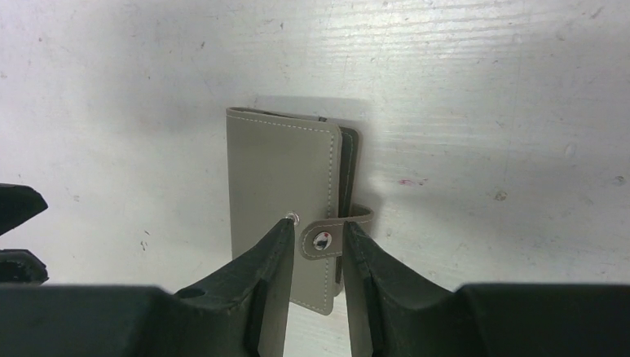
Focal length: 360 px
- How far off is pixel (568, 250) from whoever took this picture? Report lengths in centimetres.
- 15.2 centimeters.
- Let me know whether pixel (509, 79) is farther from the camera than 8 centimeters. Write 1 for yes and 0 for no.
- 1
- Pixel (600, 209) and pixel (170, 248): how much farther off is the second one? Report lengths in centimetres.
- 13.8 centimeters.
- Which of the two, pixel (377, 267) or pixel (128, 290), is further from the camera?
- Pixel (377, 267).
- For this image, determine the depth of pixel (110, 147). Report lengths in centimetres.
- 27.5 centimeters.
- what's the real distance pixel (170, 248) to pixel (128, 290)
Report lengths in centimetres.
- 26.8 centimeters.
